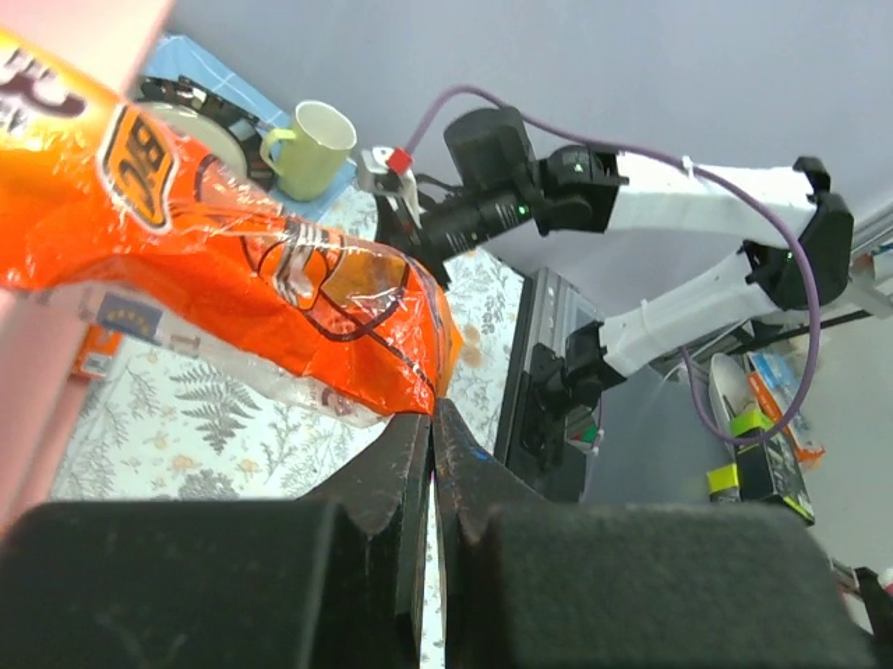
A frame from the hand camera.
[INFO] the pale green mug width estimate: 0.090m
